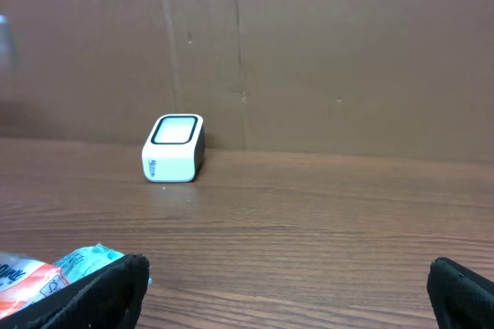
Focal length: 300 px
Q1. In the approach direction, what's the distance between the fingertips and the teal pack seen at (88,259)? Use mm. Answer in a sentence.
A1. Along the tool axis, the teal pack seen at (88,259) sits beyond the tool tip by 78 mm.

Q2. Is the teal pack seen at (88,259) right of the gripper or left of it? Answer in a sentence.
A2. Horizontally, the teal pack seen at (88,259) is offset from the gripper to the left.

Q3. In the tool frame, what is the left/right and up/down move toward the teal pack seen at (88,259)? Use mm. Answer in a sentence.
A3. To center the teal pack seen at (88,259) on the tool axis, the gripper moves 133 mm to the left and 68 mm down.

